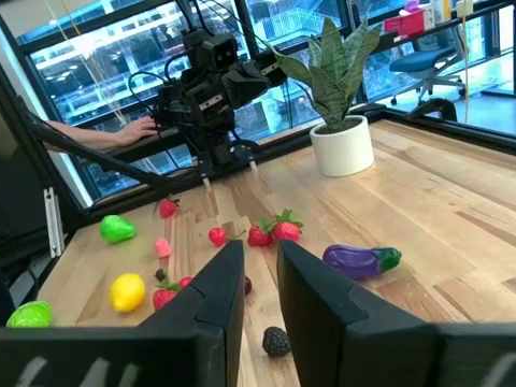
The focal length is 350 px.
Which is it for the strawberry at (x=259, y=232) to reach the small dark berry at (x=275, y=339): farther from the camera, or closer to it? closer
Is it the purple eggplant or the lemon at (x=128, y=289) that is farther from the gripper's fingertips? lemon
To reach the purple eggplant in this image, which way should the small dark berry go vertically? up
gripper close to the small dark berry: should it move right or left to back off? left
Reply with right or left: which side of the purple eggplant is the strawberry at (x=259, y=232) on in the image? left
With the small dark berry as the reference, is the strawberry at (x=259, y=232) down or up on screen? up
